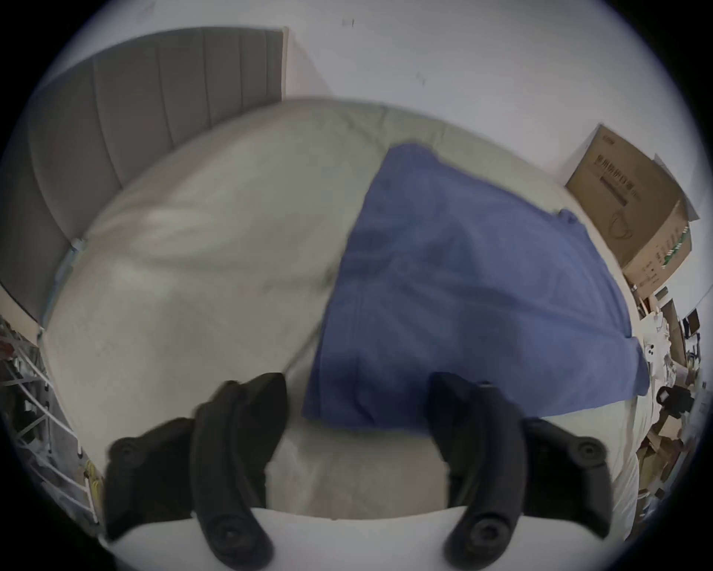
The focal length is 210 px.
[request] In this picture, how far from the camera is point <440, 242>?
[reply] Approximately 0.192 m.
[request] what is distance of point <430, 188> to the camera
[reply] I'd estimate 0.240 m.
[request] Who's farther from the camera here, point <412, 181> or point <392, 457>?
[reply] Point <412, 181> is deeper.
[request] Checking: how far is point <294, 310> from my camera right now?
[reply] Its depth is about 0.140 m.
